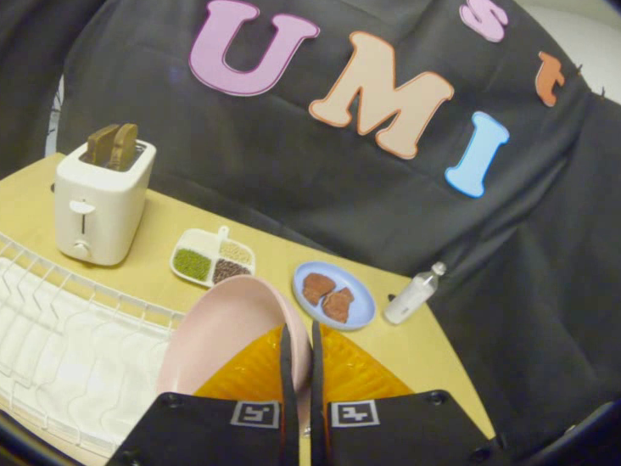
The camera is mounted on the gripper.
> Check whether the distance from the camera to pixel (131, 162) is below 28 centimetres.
No
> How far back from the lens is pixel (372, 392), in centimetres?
8.1 centimetres
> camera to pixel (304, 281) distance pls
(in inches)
23.3 inches
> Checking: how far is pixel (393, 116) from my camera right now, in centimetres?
70.5 centimetres
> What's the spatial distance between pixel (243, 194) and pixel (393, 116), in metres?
0.509 metres
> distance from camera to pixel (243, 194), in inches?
31.1 inches
